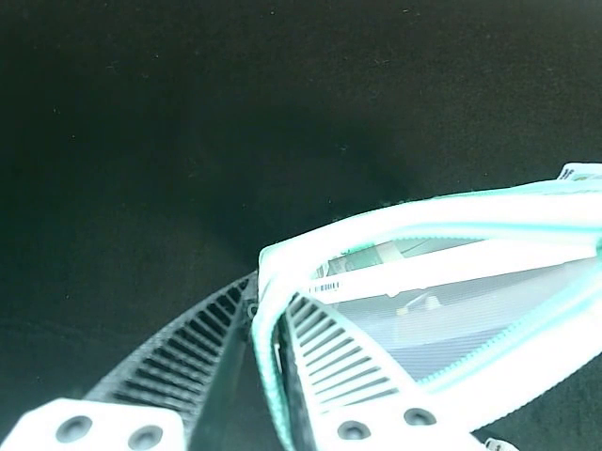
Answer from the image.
The distance between the lens and the surface at (x=147, y=64) is 0.301 m.
The real-world distance between the surface at (x=257, y=415) and the surface at (x=243, y=233) is approximately 0.118 m.
A string stretched from the surface at (x=20, y=371) to the surface at (x=591, y=385) would measure 0.372 m.
The depth of the surface at (x=213, y=163) is 0.298 m.
The distance from the camera to the surface at (x=591, y=385) is 0.280 m.
Measured in 3D, the distance from the surface at (x=542, y=437) to the surface at (x=213, y=163) is 0.284 m.
The surface at (x=257, y=415) has a depth from the camera of 0.271 m.
